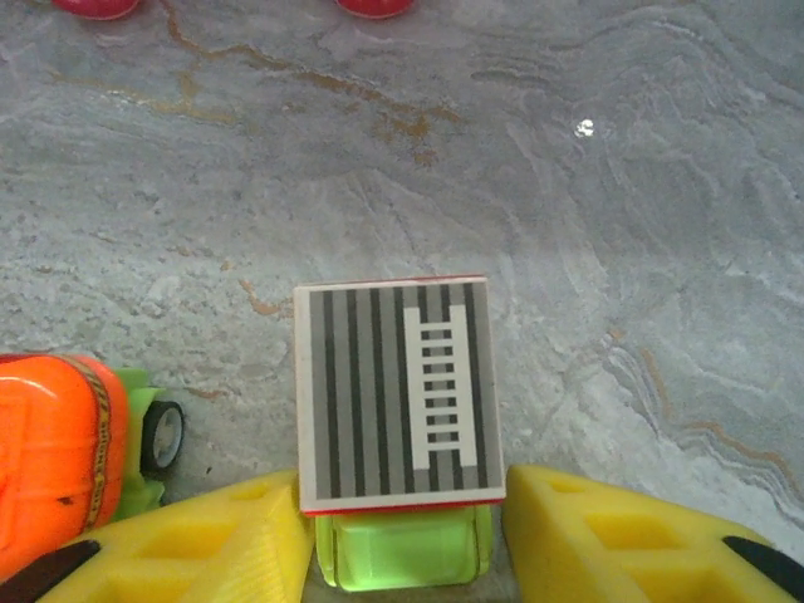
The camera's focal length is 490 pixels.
The grey-topped blocky toy has a width of 3 cm.
The distance from the camera to the grey-topped blocky toy comes out to 7 cm.
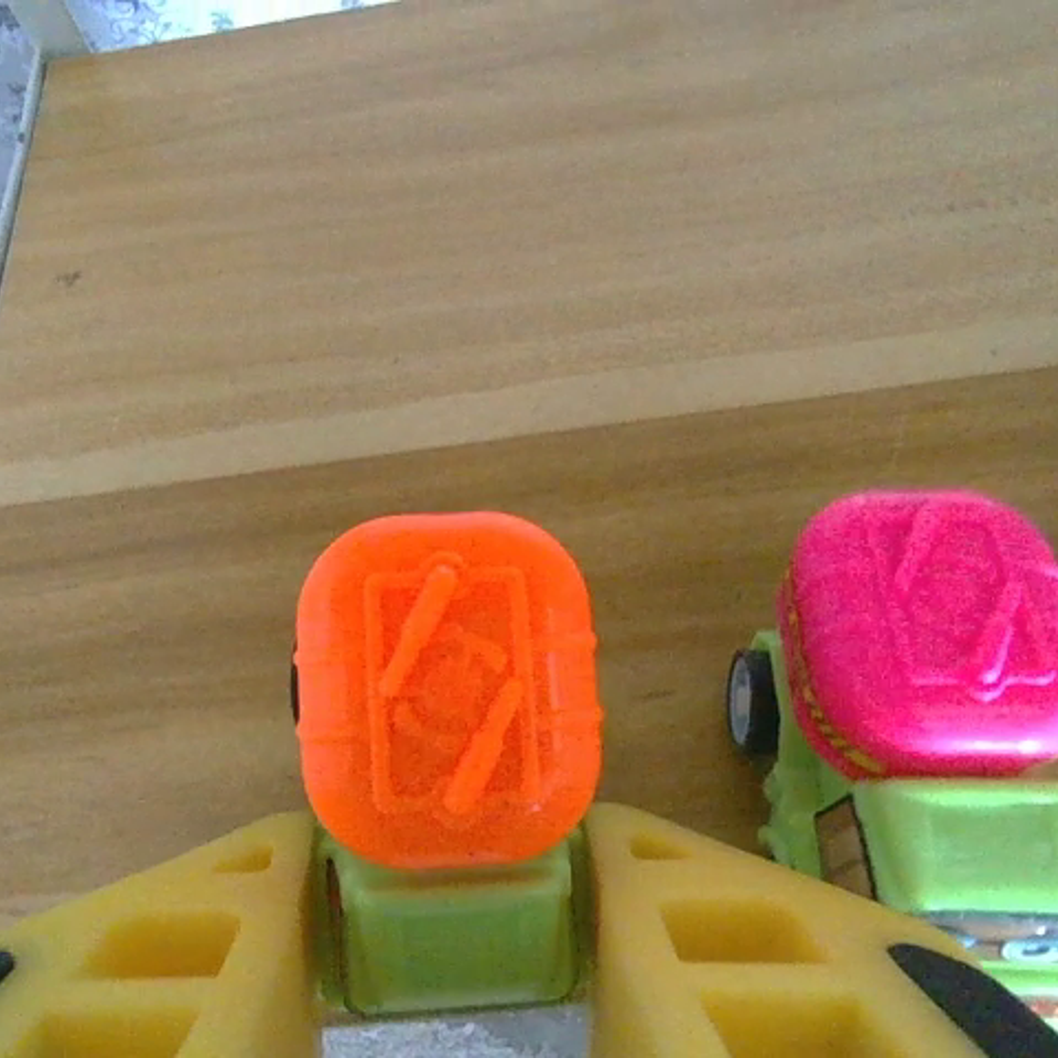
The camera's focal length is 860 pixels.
The distance from the camera to the pink-topped truck comes out to 8 cm.
